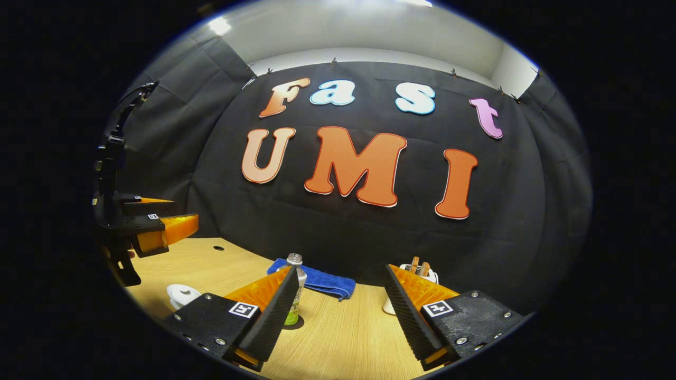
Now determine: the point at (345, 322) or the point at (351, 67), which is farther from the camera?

The point at (351, 67).

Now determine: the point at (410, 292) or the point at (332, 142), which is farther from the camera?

The point at (332, 142).

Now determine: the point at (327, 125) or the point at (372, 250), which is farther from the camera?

The point at (327, 125).

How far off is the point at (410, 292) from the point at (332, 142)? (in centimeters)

65.8 cm.

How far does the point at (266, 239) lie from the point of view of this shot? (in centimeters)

67.1 cm.

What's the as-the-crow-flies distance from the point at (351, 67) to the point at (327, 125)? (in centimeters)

57.6 cm.

